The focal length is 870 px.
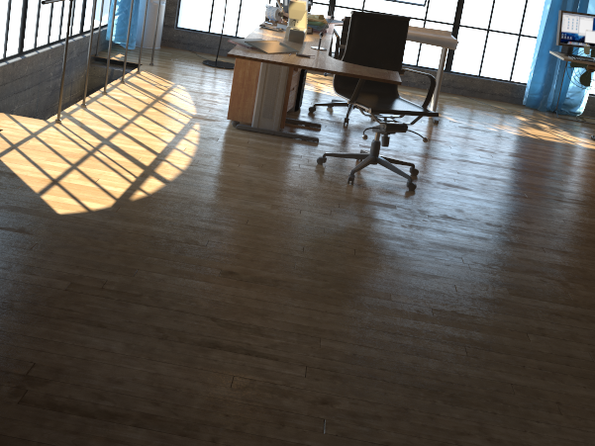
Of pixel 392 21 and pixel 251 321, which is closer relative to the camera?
pixel 251 321

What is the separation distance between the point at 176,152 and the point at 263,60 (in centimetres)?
100

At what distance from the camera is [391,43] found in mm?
5613

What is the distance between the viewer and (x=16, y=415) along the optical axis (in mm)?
2517

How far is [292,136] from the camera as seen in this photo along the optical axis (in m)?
6.24

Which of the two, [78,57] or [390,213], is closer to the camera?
[390,213]

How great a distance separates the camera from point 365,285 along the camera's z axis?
3.86m

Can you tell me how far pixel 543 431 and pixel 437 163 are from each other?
3.46m

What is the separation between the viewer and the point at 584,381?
335cm

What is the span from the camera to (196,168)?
5132 millimetres

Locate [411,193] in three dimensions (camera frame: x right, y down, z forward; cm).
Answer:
(69, -18, 538)

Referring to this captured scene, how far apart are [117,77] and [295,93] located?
6.81ft

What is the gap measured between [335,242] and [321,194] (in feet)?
2.57

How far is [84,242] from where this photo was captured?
378 centimetres

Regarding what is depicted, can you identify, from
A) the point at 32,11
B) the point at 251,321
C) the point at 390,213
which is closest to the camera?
the point at 251,321

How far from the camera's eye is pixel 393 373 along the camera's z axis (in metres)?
3.15

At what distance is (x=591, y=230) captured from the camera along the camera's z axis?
524 cm

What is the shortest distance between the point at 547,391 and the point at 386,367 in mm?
573

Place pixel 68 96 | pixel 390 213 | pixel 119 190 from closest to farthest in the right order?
pixel 119 190
pixel 390 213
pixel 68 96

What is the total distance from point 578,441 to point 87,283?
182 centimetres

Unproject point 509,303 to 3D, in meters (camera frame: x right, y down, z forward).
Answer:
(0.92, 0.34, 3.95)

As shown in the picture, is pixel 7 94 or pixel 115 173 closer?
pixel 115 173

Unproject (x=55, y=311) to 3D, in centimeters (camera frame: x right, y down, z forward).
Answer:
(-86, 31, 315)
